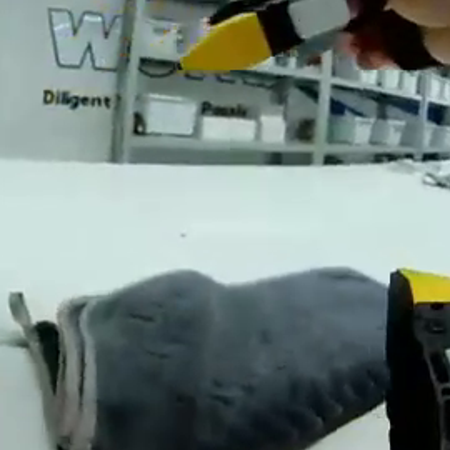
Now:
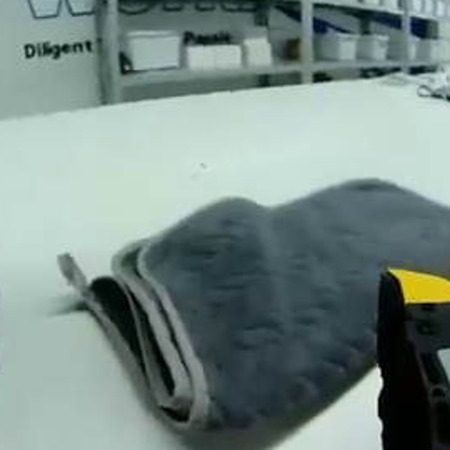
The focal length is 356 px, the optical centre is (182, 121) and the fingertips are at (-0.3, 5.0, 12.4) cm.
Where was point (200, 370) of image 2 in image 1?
[92, 420]
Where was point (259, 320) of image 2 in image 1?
[172, 389]
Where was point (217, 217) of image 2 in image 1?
[168, 287]
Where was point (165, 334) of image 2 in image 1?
[76, 383]
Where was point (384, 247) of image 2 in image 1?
[335, 334]
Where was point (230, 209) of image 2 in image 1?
[184, 281]
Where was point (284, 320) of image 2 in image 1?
[199, 394]
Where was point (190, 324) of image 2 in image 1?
[103, 379]
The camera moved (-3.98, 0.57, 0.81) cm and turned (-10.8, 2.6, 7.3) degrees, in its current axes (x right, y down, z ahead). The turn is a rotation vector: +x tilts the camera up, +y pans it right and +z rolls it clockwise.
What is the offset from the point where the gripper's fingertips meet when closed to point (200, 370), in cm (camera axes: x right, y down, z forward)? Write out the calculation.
In image 1: (92, 420)
Lens distortion: too large to triangulate
Estimated depth ~ 13.8 cm
Right of the camera ~ 0.8 cm
Down from the camera ~ 11.8 cm
From the fingertips = (right, down, depth) - fingertips = (0.8, 11.8, 13.8) - (-0.3, 5.0, 12.4) = (1.1, 6.8, 1.4) cm
Between the fingers? no
